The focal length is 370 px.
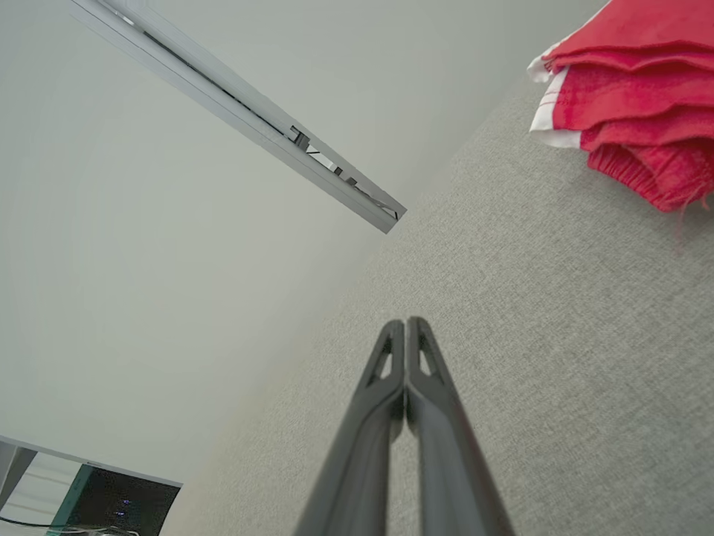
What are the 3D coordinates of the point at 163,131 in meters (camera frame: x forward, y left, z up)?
(0.643, 0.308, 0.218)

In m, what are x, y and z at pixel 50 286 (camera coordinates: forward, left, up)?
(0.744, 0.571, -0.037)

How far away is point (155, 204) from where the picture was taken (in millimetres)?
693

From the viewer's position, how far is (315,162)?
2.235 ft

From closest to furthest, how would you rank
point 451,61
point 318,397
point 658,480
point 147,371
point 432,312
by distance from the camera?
point 658,480
point 432,312
point 318,397
point 451,61
point 147,371

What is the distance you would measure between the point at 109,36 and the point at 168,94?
98 millimetres

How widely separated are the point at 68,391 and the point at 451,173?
0.95 metres

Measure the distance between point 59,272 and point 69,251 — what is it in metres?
0.05

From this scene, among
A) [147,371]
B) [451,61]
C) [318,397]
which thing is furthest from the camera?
[147,371]

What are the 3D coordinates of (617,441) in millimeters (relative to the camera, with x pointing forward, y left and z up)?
(117, -94, -62)

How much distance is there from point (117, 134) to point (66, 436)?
0.73 meters

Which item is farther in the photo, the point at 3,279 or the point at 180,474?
the point at 180,474

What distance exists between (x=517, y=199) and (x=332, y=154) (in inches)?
19.02

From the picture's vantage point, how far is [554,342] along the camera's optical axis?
158 millimetres

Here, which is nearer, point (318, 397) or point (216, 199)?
point (318, 397)

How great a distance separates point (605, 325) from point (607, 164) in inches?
3.36

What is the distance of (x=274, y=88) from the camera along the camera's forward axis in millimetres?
625

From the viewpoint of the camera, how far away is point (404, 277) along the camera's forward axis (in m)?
0.31

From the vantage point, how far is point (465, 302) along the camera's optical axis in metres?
0.22

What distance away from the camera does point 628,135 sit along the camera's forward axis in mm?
154

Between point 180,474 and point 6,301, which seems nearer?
point 6,301

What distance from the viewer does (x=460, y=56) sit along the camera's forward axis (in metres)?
0.60

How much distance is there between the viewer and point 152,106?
2.050ft
